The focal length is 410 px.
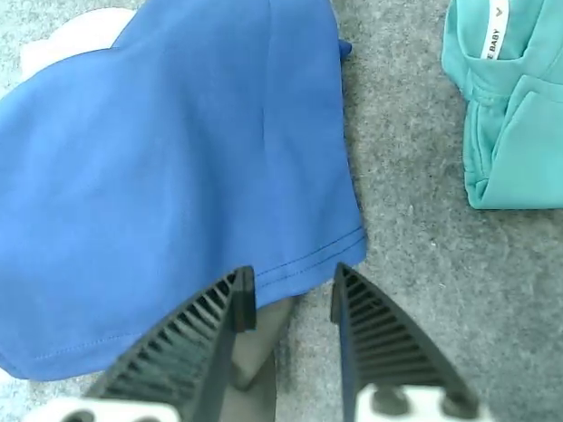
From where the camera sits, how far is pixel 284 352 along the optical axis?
0.27 meters

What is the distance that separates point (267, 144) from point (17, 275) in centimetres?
14.3

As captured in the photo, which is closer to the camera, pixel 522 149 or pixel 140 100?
pixel 140 100

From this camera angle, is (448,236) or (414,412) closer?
(414,412)

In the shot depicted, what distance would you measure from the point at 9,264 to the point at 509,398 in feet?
0.92

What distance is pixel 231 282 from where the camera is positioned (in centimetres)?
12.8

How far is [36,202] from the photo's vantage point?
0.655 ft

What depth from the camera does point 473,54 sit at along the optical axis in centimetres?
24.0

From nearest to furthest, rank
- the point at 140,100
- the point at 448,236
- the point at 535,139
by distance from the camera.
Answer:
1. the point at 140,100
2. the point at 535,139
3. the point at 448,236

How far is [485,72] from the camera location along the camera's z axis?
9.28 inches

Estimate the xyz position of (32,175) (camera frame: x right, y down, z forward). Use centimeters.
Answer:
(-12.2, -1.8, 20.1)

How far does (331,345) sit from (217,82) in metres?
0.17

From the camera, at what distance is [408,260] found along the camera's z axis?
259 millimetres

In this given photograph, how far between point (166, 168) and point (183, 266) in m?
0.05

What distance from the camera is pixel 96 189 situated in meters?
0.20

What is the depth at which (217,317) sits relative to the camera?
10.8 cm

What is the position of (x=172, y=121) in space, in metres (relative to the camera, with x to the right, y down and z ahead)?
(-0.052, -0.043, 0.196)

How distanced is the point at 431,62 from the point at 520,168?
92 mm

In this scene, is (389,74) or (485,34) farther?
(389,74)

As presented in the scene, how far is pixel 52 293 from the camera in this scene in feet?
0.66

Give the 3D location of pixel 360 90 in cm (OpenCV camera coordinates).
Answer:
(5.4, -8.3, 28.0)

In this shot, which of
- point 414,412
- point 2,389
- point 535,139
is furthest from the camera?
point 2,389

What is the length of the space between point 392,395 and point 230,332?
0.05 metres
